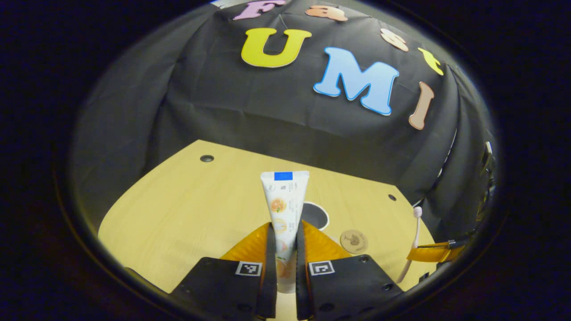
What is the distance between the camera and the coaster at <353, 241>?
31.3cm
What is the distance between the camera and the white toothpaste tube at <284, 200>?
9.9cm
What is the distance between the camera and pixel <179, 160>?
43.3cm
What is the distance between the camera and pixel <294, 244>?
11.0cm
What is the distance between the camera and pixel <224, 225>?
27.4cm
What is the distance between the camera and pixel <343, 182>?
62.0cm
What's the camera depth reading for pixel <388, 242>?
31.1cm
